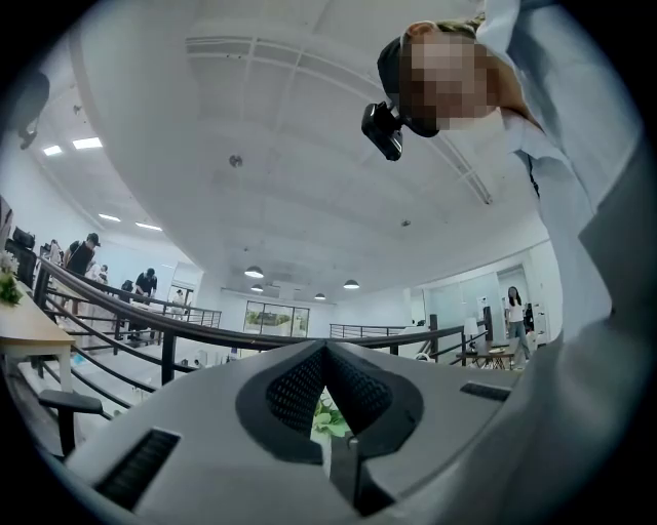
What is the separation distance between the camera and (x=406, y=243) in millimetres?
4760

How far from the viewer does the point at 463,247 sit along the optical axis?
3.144 metres

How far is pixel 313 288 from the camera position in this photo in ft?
25.147

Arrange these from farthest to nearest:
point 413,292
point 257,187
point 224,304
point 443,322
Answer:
point 224,304, point 413,292, point 443,322, point 257,187

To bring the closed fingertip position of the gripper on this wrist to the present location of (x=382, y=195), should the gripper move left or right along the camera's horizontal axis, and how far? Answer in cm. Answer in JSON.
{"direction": "right", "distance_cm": 113.1}

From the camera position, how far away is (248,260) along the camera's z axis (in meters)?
6.082

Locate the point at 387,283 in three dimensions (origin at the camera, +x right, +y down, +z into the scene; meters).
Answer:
(2.069, 0.719, 5.284)

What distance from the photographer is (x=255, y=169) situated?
2.558m

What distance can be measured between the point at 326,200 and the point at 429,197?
229.1cm

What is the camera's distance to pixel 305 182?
2.874m

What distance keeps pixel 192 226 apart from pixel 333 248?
4.077 meters

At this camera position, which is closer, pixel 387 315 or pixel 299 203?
pixel 299 203

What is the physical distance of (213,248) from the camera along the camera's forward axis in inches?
165.71

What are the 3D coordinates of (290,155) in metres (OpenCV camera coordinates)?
(-0.677, -1.874, 2.323)

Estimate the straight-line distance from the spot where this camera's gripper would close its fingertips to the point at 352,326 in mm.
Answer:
7215

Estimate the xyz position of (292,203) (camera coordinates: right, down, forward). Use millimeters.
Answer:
(-871, -1409, 3453)

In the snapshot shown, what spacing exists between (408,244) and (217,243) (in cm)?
614.9

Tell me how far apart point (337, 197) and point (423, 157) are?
1.857m

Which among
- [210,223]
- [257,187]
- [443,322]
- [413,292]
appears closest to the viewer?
[257,187]

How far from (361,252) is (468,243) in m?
3.323

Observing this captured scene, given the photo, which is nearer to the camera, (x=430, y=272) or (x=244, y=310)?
(x=430, y=272)

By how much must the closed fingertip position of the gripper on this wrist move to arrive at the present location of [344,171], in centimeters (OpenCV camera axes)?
(27.3, -175.2, 250.5)

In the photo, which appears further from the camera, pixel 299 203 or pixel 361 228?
pixel 361 228

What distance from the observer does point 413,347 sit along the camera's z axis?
3022mm

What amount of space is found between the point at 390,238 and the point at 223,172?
4.664 meters

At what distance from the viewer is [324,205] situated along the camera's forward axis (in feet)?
11.406

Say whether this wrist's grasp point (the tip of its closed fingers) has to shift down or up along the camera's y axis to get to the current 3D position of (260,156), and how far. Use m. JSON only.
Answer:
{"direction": "up", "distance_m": 1.963}
